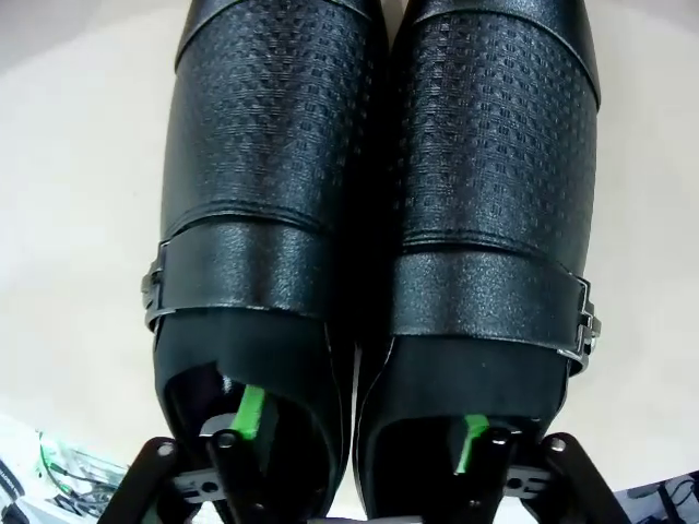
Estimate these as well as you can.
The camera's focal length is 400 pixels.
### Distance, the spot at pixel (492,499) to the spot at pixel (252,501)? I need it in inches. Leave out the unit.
2.3

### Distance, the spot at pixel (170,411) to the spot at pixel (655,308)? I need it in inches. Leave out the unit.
8.9

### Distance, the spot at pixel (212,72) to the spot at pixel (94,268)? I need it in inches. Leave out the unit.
6.0

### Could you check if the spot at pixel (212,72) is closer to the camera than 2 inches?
No

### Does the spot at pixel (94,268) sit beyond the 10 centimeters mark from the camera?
Yes

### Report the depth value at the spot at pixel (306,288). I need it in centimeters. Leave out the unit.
9.6

